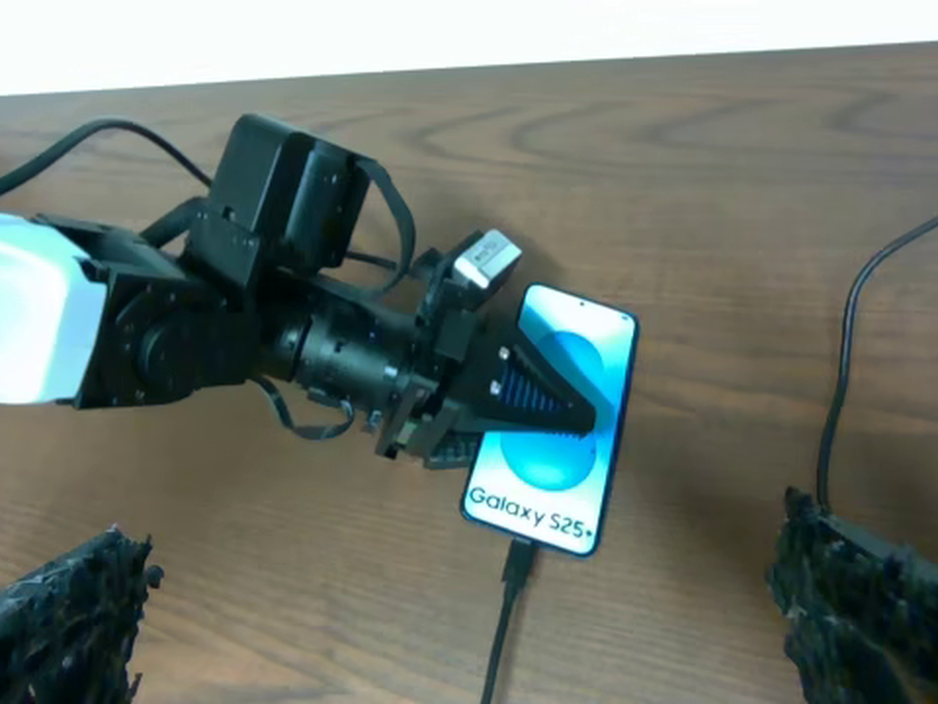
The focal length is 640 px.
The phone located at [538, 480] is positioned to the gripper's right.
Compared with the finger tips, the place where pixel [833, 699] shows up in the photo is lower.
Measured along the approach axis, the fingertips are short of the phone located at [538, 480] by 8.7in.
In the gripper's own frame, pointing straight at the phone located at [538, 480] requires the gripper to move down.
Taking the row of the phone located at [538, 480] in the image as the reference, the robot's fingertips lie below it.
